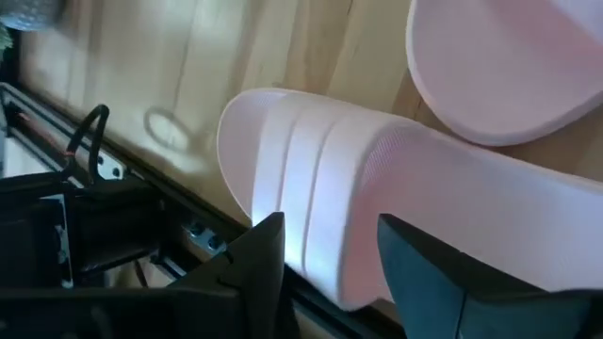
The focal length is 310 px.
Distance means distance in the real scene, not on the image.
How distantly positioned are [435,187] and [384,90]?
66mm

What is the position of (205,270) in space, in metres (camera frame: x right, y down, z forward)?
(-0.021, 0.021, 0.065)

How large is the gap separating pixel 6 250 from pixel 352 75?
8.28 inches

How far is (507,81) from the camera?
139mm

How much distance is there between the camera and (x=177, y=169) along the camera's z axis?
27.9 centimetres

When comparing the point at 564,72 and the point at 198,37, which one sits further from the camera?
the point at 198,37

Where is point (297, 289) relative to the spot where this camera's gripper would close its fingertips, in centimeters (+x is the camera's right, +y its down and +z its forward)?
(-1.5, 5.9, 9.5)

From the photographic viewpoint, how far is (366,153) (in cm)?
13.0

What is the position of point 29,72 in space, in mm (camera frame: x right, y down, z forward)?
(-376, -138, 414)

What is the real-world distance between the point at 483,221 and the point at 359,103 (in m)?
0.095

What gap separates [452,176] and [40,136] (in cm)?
48.6

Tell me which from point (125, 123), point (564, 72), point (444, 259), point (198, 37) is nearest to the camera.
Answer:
point (444, 259)

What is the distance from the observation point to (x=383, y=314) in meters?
0.183

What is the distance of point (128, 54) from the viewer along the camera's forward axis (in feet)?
0.987

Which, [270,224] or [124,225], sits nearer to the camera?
[270,224]

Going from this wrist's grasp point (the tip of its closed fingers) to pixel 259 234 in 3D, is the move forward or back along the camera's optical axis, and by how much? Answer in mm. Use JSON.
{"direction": "back", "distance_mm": 25}

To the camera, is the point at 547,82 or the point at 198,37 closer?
the point at 547,82

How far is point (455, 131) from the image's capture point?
0.148 m

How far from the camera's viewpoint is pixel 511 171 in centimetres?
13.6

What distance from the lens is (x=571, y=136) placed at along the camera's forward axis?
0.438 feet

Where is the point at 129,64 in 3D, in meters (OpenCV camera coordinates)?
(-0.174, -0.109, 0.302)

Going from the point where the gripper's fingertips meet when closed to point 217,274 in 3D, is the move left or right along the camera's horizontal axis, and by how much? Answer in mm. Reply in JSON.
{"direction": "left", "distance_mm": 28}

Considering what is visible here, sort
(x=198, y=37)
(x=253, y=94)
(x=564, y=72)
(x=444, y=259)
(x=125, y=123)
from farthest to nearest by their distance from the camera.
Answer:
(x=125, y=123), (x=198, y=37), (x=253, y=94), (x=564, y=72), (x=444, y=259)

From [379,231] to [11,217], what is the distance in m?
0.189

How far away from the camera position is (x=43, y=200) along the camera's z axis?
0.613 ft

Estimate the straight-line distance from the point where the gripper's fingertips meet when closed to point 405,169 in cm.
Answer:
5.7

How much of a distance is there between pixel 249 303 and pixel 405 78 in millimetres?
154
